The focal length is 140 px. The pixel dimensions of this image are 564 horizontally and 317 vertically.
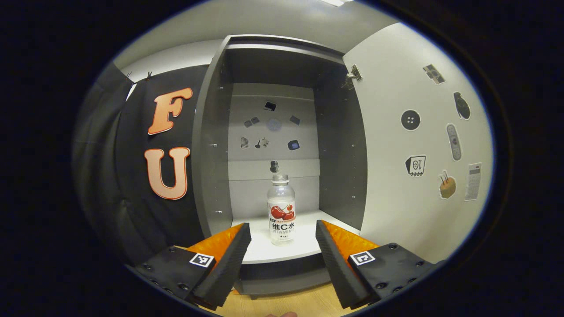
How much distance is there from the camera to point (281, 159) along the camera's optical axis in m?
0.533

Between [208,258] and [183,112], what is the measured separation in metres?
0.827

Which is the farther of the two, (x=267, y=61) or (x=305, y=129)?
(x=305, y=129)

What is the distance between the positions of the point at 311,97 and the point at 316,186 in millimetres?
447

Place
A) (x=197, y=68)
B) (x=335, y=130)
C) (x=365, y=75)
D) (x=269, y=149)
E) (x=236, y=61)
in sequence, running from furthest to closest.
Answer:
1. (x=197, y=68)
2. (x=269, y=149)
3. (x=335, y=130)
4. (x=236, y=61)
5. (x=365, y=75)

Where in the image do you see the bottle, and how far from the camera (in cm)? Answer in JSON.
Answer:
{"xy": [281, 209], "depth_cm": 29.1}

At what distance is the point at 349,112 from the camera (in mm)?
367

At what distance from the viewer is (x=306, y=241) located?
31.3cm

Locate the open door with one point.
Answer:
(414, 145)

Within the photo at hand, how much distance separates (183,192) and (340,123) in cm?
78.3

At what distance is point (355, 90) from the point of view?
0.313 m

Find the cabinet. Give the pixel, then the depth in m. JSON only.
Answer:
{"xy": [273, 66], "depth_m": 0.367}

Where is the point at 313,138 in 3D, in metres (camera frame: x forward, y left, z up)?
(0.575, -0.118, 0.103)

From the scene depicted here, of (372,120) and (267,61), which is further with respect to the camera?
(267,61)

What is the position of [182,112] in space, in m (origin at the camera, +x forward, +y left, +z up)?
(0.591, 0.564, 0.300)

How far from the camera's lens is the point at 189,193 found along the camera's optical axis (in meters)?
0.584

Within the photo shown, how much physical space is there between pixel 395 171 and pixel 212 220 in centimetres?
37.4

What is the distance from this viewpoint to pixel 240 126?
1.666ft

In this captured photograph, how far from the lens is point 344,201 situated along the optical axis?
404 mm

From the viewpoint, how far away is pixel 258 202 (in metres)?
0.500
